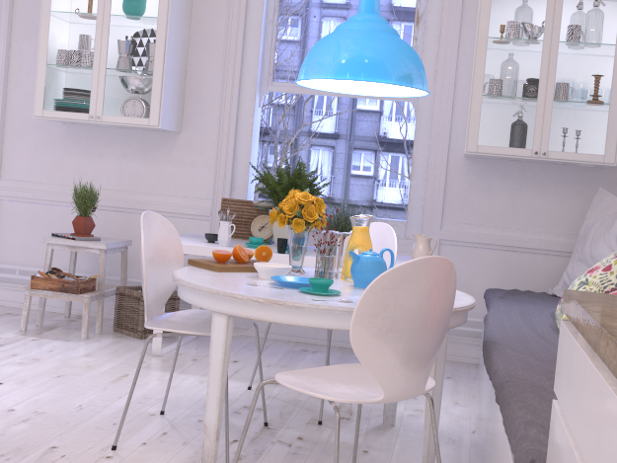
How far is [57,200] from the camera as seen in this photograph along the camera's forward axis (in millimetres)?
5746

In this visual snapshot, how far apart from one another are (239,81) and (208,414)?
3.02 meters

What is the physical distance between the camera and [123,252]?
5.46 m

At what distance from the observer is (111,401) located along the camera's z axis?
147 inches

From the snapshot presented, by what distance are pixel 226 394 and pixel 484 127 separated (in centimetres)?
251

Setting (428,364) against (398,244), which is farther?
(398,244)

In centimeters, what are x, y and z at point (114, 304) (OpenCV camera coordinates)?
(-127, 48, 572)

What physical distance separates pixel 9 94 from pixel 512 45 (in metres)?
3.27

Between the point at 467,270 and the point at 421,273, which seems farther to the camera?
the point at 467,270

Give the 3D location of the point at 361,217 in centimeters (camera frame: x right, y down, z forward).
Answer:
(21, -5, 345)

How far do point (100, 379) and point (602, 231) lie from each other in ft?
9.08

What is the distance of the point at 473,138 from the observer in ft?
16.0

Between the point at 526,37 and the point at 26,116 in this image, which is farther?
the point at 26,116

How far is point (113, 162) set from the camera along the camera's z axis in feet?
18.7

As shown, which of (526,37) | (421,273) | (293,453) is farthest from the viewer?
(526,37)

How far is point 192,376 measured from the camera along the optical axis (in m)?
4.32

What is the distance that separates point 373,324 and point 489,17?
9.95 feet

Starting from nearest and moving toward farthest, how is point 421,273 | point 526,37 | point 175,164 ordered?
point 421,273
point 526,37
point 175,164

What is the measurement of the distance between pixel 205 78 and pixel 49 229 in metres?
1.45

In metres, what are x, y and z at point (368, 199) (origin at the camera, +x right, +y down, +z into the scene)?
(0.60, -0.32, 8.76)

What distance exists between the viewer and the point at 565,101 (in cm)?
479

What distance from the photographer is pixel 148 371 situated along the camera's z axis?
4332 millimetres

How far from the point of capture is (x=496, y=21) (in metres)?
4.84
